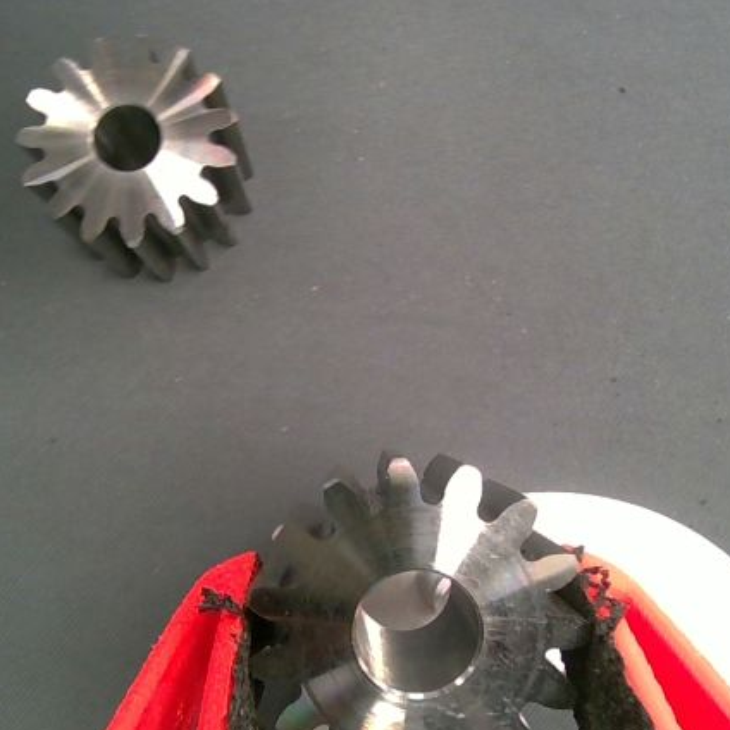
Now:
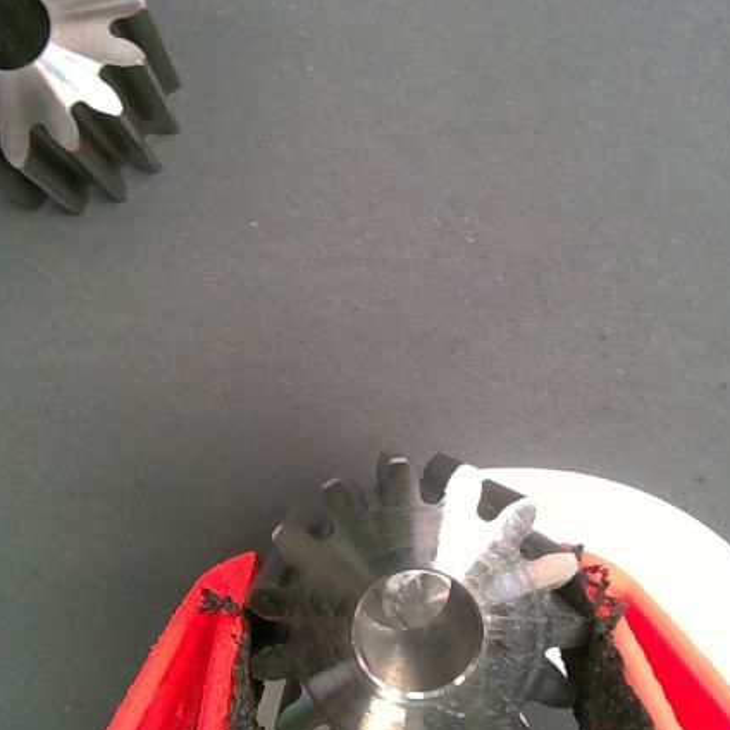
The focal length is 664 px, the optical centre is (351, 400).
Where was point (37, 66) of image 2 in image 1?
[150, 168]
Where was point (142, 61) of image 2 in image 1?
[233, 162]
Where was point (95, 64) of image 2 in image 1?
[197, 166]
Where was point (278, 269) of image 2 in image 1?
[335, 325]
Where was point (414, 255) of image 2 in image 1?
[450, 312]
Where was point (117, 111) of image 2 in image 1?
[213, 202]
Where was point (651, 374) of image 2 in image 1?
[656, 411]
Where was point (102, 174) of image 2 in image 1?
[193, 249]
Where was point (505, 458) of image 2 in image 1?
[531, 484]
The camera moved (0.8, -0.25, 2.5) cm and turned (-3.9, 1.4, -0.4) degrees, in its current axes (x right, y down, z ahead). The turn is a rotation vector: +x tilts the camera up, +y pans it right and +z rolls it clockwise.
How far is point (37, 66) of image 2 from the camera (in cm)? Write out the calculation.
Match in image 1: (150, 168)
Lens distortion: small
Corrected for the turn = (150, 168) rotated by (3.9, -1.4, 0.4) degrees = (128, 112)
Parallax in x = 128 − 37 = 91 px
Pixels from centre = 128 − 351 = -223 px
Depth = (focal length × move right − pixels from centre × move ahead) ÷ parallax = (664 × 0.8 − (-223) × 2.5) ÷ 91 = (531.2 − (-557.5)) ÷ 91 = 1088.7 ÷ 91 = 12.0 cm
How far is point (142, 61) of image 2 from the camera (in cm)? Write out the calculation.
Match in image 1: (233, 162)
Lens distortion: small
Corrected for the turn = (233, 162) rotated by (3.9, -1.4, 0.4) degrees = (215, 107)
Parallax in x = 215 − 142 = 73 px
Pixels from centre = 215 − 351 = -136 px
Depth = (focal length × move right − pixels from centre × move ahead) ÷ parallax = (664 × 0.8 − (-136) × 2.5) ÷ 73 = (531.2 − (-340)) ÷ 73 = 871.2 ÷ 73 = 11.9 cm
